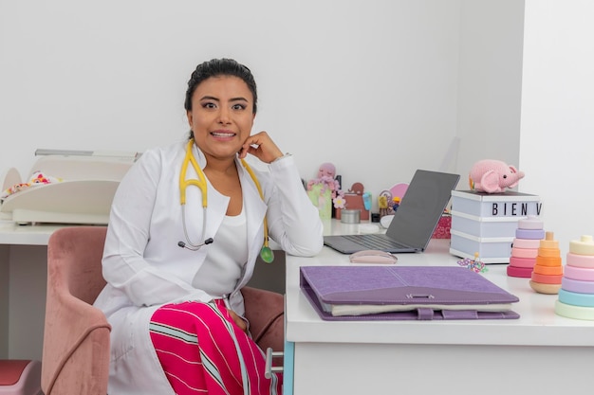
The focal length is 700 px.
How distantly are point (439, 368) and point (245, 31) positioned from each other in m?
1.80

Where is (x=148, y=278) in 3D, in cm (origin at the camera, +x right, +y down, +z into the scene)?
(-36, 19, 169)

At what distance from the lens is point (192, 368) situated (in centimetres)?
149

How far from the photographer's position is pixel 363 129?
265 cm

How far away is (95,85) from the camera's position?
2.58m

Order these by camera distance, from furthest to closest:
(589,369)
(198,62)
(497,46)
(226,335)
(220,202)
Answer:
(198,62) → (497,46) → (220,202) → (226,335) → (589,369)

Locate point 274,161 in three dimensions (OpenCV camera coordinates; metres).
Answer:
(-0.06, -0.10, 1.86)

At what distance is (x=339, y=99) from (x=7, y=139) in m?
1.23

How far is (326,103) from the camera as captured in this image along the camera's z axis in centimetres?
264

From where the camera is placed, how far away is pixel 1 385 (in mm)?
1969

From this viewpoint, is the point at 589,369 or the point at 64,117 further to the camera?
the point at 64,117

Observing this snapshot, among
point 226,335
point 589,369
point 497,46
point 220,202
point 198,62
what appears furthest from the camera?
point 198,62

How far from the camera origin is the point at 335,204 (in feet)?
8.40

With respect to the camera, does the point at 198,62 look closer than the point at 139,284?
No

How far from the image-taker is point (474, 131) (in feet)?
7.91

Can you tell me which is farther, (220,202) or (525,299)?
(220,202)

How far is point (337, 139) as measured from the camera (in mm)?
2648

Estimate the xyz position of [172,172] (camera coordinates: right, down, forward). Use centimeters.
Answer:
(-32, -6, 179)

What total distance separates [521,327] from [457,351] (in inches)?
4.1

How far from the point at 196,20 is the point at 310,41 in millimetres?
426

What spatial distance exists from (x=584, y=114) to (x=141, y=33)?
5.07 feet

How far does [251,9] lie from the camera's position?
260cm

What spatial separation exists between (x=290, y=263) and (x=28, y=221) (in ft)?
2.96
